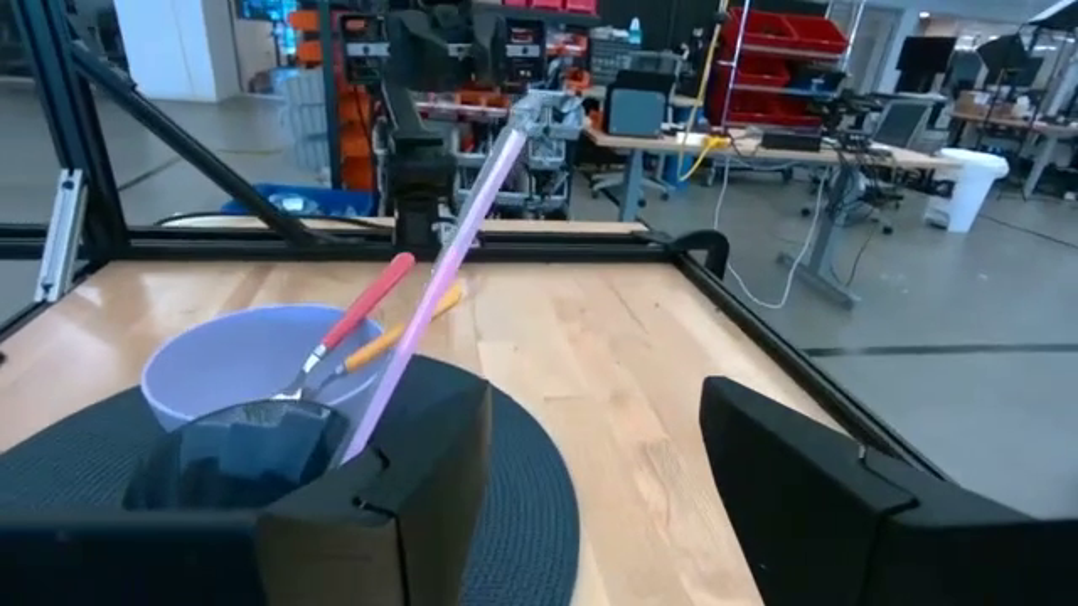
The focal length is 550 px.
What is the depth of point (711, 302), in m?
0.69
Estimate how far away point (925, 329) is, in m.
2.64
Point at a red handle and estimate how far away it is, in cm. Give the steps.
Location: (401, 263)
Opposite edges: (325, 347), (410, 254)
Size in pixels = √((410 − 325)² + (347 − 254)²) = 126 px
True size ≈ 9.5 cm
Depth = focal length × true size / size in pixels = 550 × 9.5 / 126 = 41.5 cm
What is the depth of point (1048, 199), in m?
5.20
